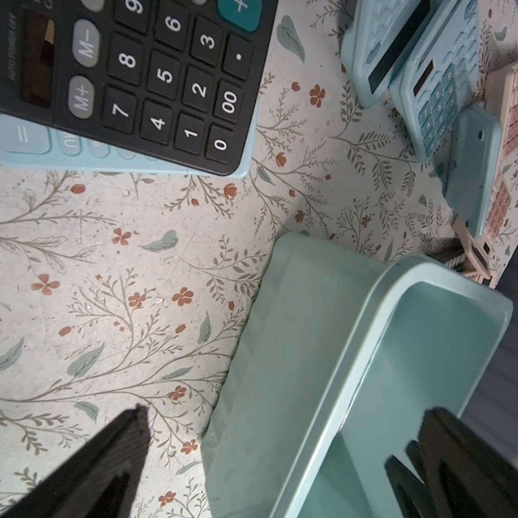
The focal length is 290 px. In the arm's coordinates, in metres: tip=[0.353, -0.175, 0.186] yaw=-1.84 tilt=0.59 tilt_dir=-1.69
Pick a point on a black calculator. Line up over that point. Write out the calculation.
Black calculator: at (135, 74)
Where the gripper would land: (159, 255)
Gap right in the picture ≈ -0.007 m
Gap up in the picture ≈ 0.107 m
Picture right, in the arm's axes = (cos(yaw), sin(yaw)) = (cos(-1.84), sin(-1.84)) = (-0.266, -0.964)
Picture up, in the arm's axes = (-sin(yaw), cos(yaw)) = (0.964, -0.266)
Move = gap right × picture right + gap up × picture up = -0.007 × (-0.266, -0.964) + 0.107 × (0.964, -0.266) = (0.105, -0.022) m
Target = tip + move = (0.353, -0.175) + (0.105, -0.022) = (0.458, -0.197) m
Distance to move = √(0.105² + (-0.022)²) = 0.107 m
Lined up before moving (within 0.02 m)? 0.107 ≥ 0.02, so no
